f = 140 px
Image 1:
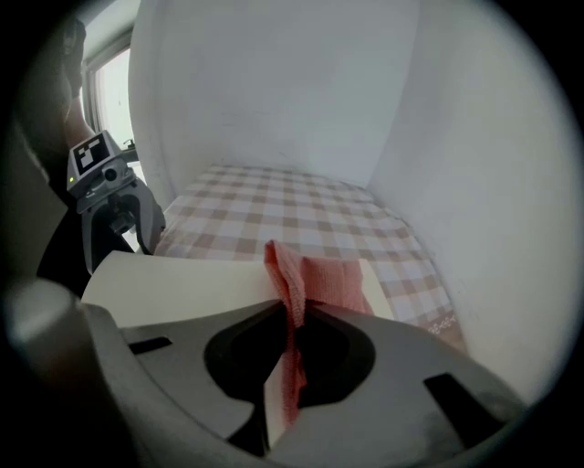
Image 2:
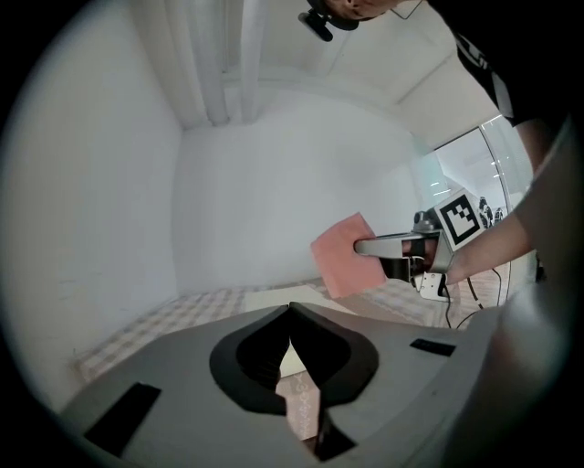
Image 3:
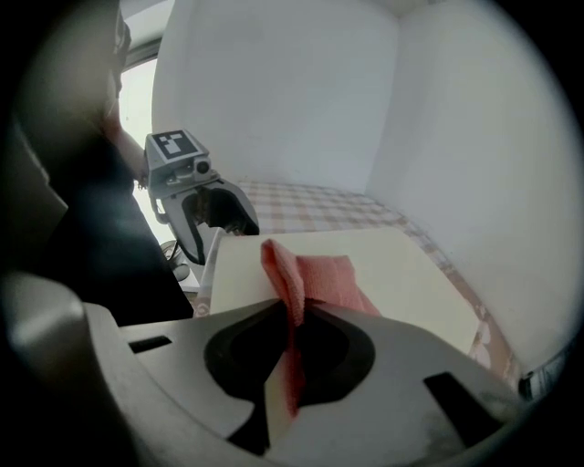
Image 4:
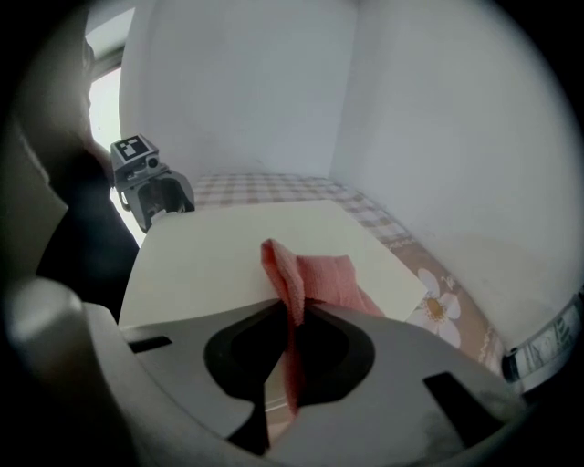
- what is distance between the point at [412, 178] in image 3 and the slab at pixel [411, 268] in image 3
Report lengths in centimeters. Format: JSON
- {"result_cm": 48.0}
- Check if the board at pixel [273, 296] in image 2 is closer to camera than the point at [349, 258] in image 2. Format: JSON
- {"result": false}
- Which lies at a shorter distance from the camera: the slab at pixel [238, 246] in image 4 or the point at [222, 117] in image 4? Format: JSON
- {"result": "slab at pixel [238, 246] in image 4"}
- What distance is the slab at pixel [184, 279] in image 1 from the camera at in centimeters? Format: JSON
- {"result_cm": 11.2}
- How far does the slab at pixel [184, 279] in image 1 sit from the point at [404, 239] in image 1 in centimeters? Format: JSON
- {"result_cm": 43.9}
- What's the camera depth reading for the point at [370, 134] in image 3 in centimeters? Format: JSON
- {"result_cm": 54.5}
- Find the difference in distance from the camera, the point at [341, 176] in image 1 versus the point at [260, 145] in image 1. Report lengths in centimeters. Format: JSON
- {"result_cm": 8.6}
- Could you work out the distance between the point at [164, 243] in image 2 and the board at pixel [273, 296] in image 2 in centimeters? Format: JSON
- {"result_cm": 66.9}
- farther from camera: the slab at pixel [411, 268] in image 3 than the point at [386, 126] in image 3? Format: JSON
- {"result": false}
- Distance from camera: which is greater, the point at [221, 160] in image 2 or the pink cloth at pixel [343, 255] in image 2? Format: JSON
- {"result": "point at [221, 160] in image 2"}
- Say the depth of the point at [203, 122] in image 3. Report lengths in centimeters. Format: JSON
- {"result_cm": 42.1}
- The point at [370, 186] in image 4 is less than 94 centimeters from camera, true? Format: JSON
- {"result": true}
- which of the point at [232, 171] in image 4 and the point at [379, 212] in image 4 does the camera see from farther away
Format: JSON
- {"result": "point at [232, 171] in image 4"}
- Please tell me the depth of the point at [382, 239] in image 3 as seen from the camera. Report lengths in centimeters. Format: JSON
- {"result_cm": 21.5}
